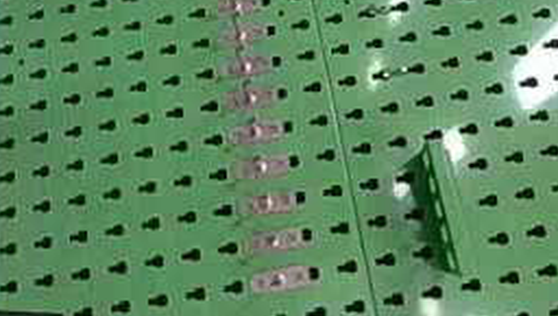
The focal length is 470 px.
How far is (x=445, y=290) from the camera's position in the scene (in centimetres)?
59.8

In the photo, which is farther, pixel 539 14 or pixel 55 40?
pixel 55 40

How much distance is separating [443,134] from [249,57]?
296 mm

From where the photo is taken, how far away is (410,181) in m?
0.644

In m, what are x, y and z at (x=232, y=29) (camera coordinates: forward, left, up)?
(0.695, 0.069, 0.192)

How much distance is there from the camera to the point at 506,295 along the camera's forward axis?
59.0 centimetres

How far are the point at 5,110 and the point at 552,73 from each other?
79.4cm

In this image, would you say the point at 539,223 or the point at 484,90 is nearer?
the point at 539,223

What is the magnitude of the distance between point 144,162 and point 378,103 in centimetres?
33.7

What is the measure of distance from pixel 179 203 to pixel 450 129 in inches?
15.11

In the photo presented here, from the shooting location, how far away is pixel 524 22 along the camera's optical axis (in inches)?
25.83

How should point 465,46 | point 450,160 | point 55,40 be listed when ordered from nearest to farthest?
point 450,160
point 465,46
point 55,40

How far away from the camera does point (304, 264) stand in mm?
621

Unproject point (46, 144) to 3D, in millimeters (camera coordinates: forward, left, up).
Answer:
(686, 332, 19)

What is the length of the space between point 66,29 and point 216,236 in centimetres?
39.5

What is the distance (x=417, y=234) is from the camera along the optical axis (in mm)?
615

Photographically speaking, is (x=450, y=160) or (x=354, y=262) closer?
(x=450, y=160)

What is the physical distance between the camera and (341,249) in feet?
2.036

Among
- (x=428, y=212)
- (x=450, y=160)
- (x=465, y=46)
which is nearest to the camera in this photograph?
(x=450, y=160)

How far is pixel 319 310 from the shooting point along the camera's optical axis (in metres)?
0.630

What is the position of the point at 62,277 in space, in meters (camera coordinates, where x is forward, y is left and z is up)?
(0.648, 0.289, -0.160)

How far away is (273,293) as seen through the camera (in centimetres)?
61.8

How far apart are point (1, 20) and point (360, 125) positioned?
0.578 meters
